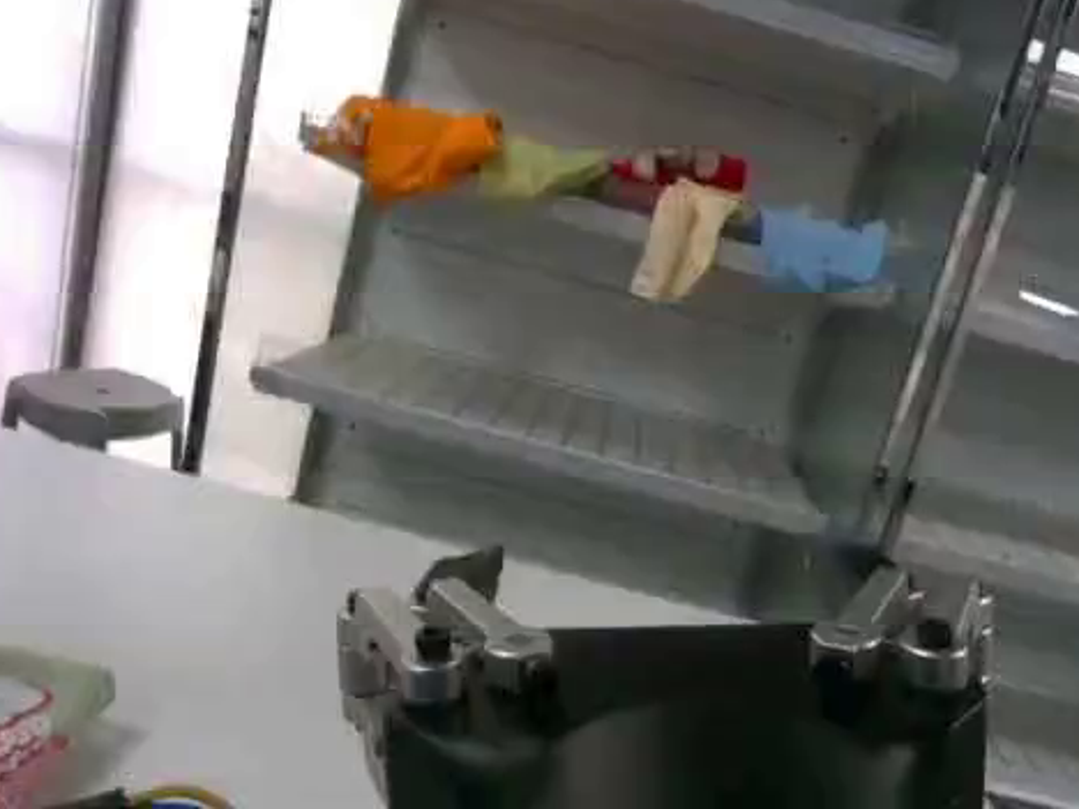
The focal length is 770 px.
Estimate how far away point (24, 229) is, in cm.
172.3
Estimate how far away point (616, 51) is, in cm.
138.0
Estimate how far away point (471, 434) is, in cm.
114.4
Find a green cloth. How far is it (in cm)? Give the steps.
Location: (536, 171)
Opposite edges: (484, 164), (598, 178)
Size in pixels = √((598 - 484)² + (178 - 164)²) = 115 px
Real size ≈ 16.5 cm
Depth = focal length · real size / size in pixels = 770 · 16.5 / 115 = 110.5 cm
